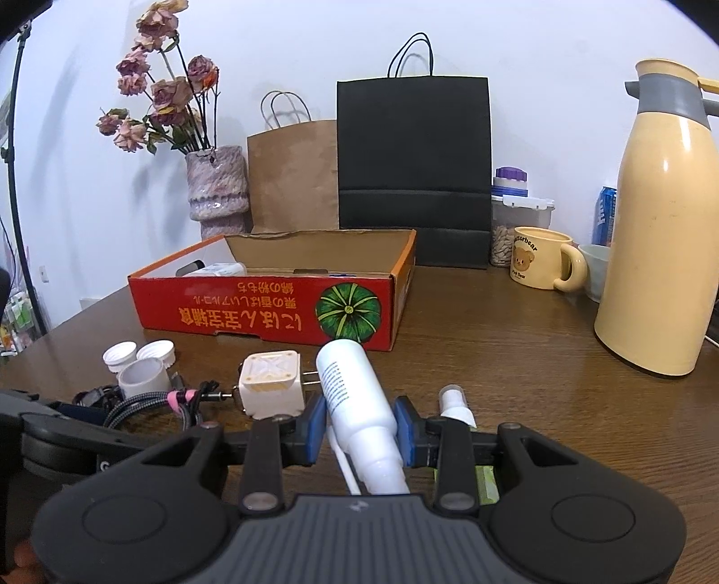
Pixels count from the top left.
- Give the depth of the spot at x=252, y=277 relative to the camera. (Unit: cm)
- Looks like 29.7 centimetres.
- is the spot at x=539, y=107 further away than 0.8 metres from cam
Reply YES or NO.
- NO
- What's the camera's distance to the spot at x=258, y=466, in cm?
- Somewhere near 6.8 centimetres.
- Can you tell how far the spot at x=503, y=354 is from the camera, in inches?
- 11.5 inches, roughly.
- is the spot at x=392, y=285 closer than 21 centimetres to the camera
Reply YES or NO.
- NO
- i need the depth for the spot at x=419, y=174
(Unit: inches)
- About 19.5 inches.
